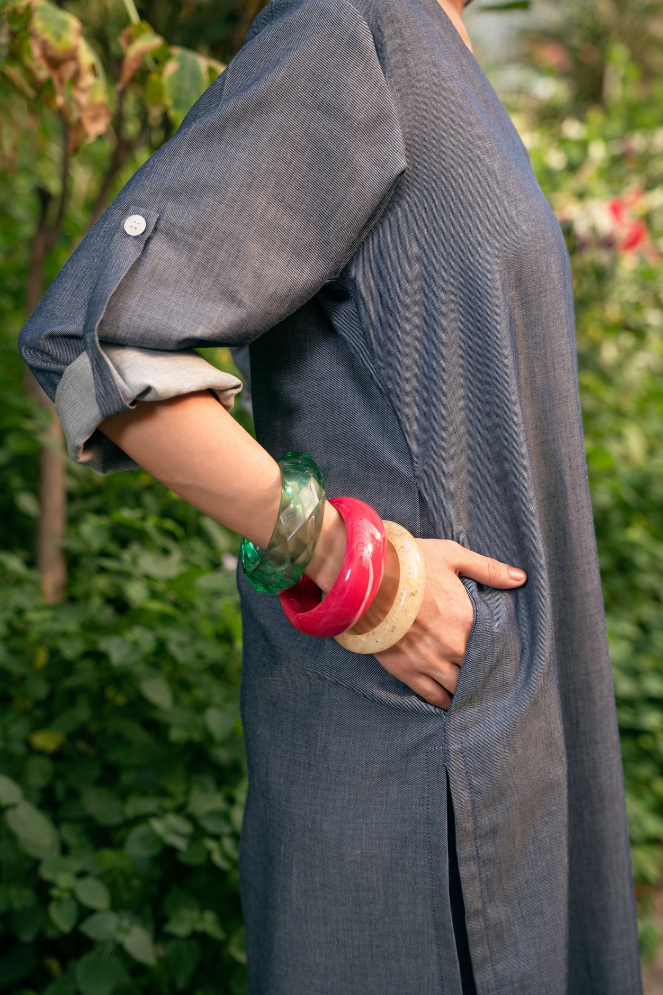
> what depth is the pink bangle near (347, 580) at
No need to be exact.
Somewhere near 661 millimetres.
> Quick one: depth of point (534, 803)? No need to be exact.
Approximately 723 millimetres.
> Need depth of the faceted green bracelet near (288, 528) from the camera. No need to be exact.
That's 660 millimetres.
